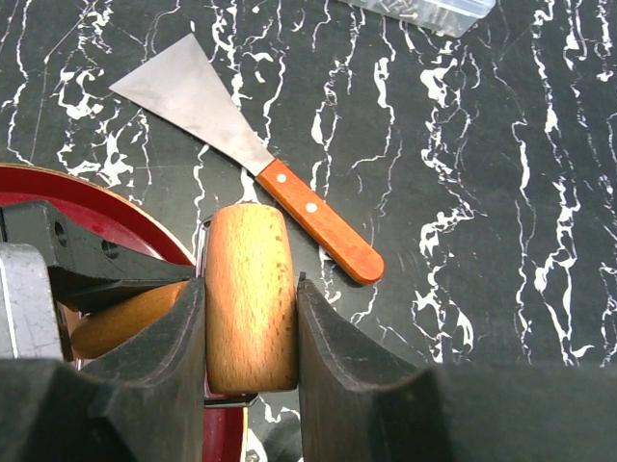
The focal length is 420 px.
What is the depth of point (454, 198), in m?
0.352
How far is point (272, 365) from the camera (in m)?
0.121
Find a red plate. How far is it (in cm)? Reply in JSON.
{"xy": [6, 183], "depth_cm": 25.4}
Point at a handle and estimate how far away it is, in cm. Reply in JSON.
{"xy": [355, 255], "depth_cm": 30.1}
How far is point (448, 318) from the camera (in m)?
0.322
